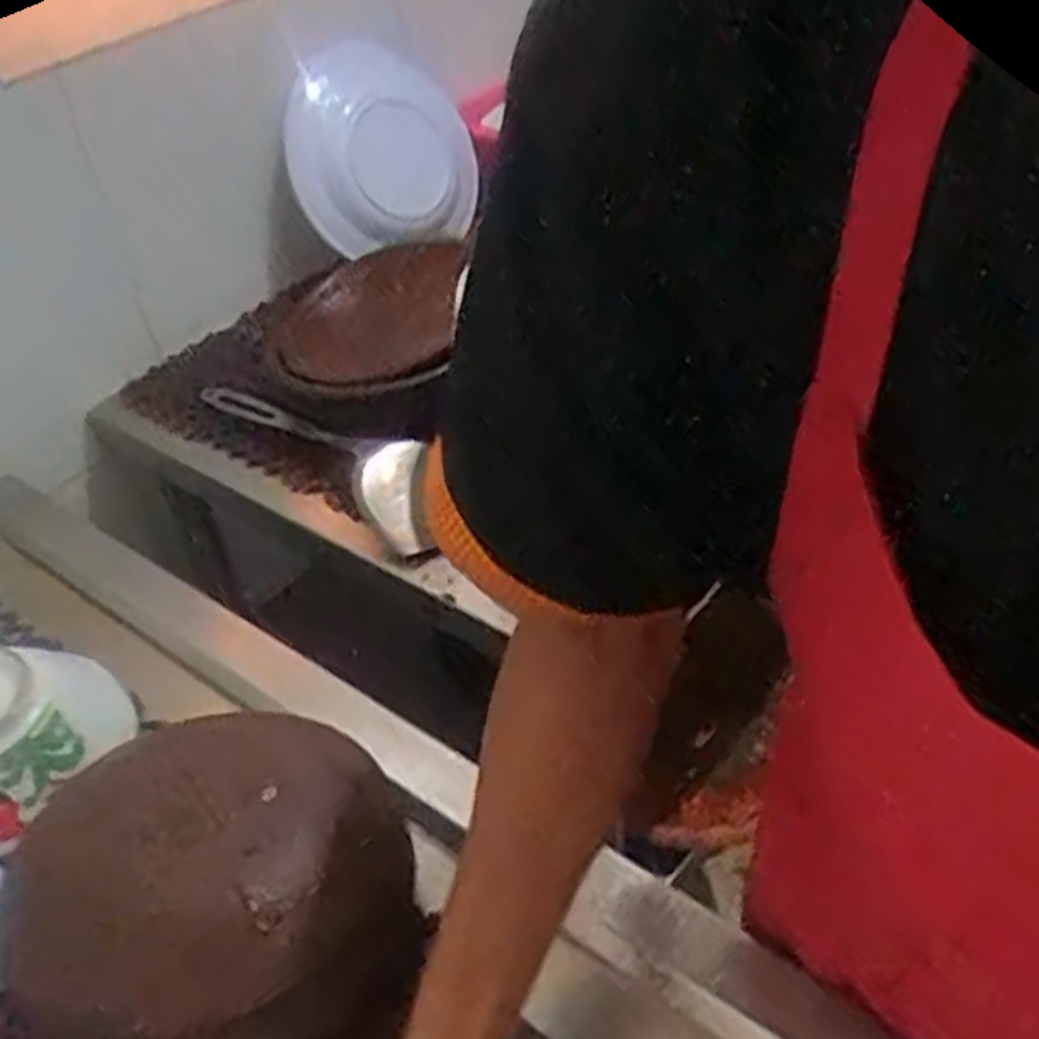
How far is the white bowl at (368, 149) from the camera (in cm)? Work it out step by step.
Edge pixels: (354, 39), (354, 259)
True size ≈ 23.6 cm
Size in the image = 259 − 39 = 220 px
Focal length ≈ 1060 px
Distance from the camera = focal length × true size / size in the image = 1060 × 23.6 / 220 = 113.7 cm
